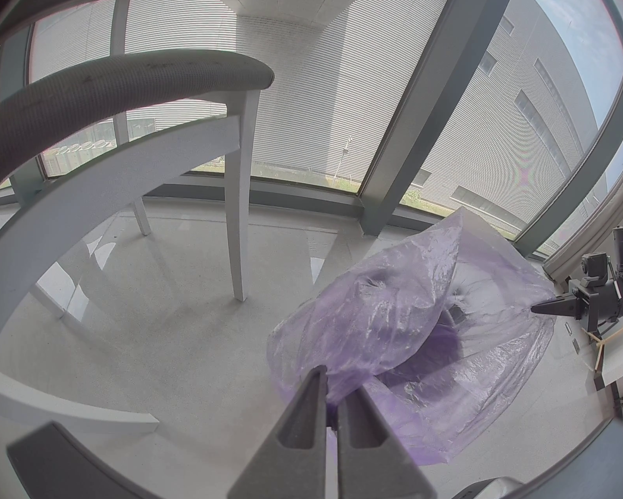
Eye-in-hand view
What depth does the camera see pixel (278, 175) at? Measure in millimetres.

712

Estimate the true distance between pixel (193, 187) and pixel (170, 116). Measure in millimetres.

245

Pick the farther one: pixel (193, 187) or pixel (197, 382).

pixel (193, 187)

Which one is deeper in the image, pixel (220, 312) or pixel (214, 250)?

pixel (214, 250)

